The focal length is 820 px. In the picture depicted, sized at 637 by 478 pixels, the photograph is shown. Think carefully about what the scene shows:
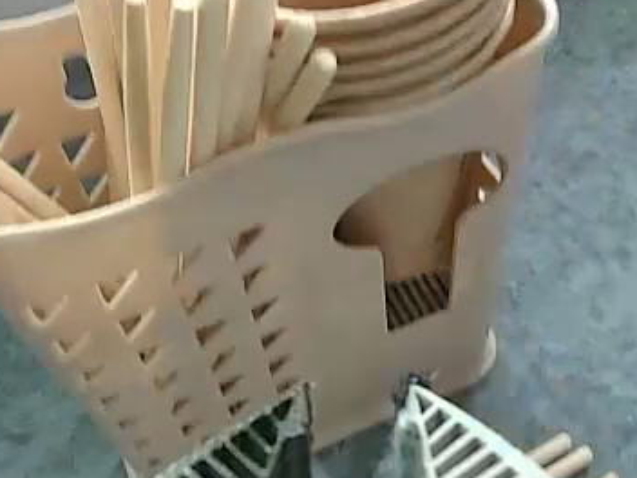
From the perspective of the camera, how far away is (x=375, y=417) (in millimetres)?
299

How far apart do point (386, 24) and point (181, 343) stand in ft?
0.33

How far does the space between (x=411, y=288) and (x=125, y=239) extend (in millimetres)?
104

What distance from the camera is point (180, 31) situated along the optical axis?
0.15 m

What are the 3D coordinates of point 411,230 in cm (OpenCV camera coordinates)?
(2.6, -0.2, 23.0)

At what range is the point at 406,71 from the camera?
17.3 centimetres

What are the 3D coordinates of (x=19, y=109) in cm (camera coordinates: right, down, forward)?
(-8.1, -3.5, 22.6)

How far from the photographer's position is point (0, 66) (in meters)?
0.22

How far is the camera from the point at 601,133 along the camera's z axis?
1.255 feet

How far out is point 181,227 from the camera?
0.600ft

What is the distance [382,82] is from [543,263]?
0.19 meters

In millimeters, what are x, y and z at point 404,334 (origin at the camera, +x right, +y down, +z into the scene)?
(28, 31, 264)

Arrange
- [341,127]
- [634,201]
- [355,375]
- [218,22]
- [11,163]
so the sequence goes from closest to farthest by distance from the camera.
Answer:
[218,22] → [341,127] → [11,163] → [355,375] → [634,201]

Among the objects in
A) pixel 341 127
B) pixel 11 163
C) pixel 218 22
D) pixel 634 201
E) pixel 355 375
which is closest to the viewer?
pixel 218 22

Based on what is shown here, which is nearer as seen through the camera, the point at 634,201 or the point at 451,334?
the point at 451,334

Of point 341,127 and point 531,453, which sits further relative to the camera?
point 531,453

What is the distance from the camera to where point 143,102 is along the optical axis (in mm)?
174

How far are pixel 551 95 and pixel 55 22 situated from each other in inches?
10.29

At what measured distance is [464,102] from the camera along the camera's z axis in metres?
0.19

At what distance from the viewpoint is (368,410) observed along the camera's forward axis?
0.30 metres

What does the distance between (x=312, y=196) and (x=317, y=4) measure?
65 mm

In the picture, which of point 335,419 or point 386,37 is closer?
point 386,37
